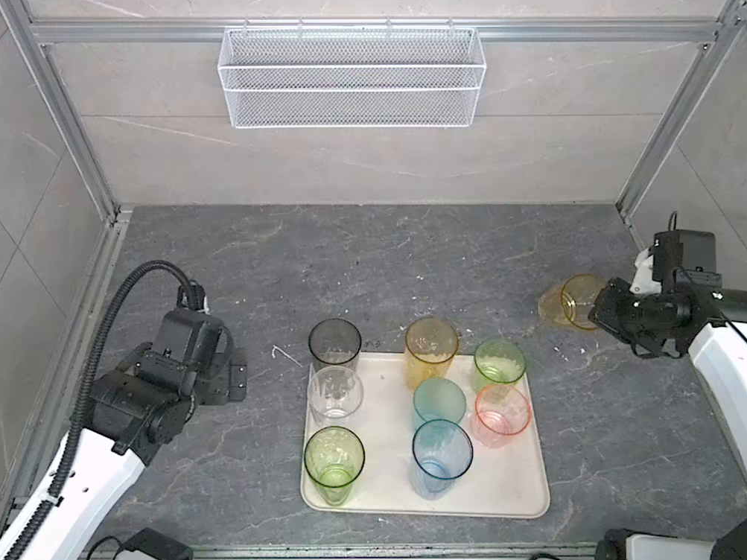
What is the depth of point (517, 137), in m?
1.141
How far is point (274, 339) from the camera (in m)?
1.020
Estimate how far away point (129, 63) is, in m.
1.005
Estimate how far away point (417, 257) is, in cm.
114.4
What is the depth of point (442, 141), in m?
1.141
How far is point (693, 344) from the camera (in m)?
0.558
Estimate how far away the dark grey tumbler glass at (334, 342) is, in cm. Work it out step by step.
Edges: (306, 342), (361, 342)
Real size ≈ 8.8 cm
Size in the image = 361 - 306 = 55 px
Focal length ≈ 540 px
Depth = focal length × real size / size in the image = 540 × 8.8 / 55 = 86.4 cm
